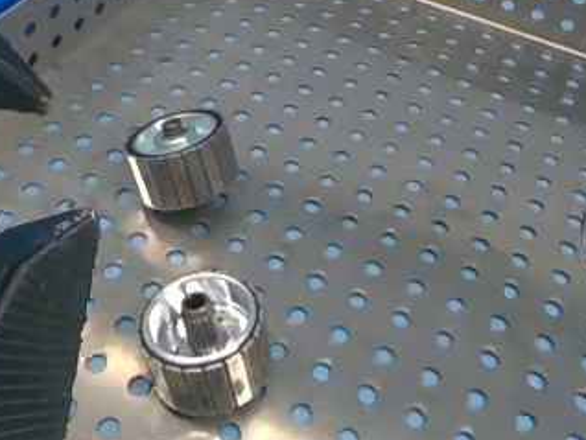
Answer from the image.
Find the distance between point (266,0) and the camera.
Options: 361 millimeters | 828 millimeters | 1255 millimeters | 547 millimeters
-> 361 millimeters
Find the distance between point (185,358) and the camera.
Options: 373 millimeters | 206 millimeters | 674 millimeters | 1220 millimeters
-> 206 millimeters
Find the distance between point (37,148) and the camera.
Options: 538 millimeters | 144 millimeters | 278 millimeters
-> 278 millimeters
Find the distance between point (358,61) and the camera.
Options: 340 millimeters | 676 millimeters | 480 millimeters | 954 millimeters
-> 340 millimeters
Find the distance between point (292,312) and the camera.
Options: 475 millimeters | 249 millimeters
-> 249 millimeters
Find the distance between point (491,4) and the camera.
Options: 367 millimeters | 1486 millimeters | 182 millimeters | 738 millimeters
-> 367 millimeters
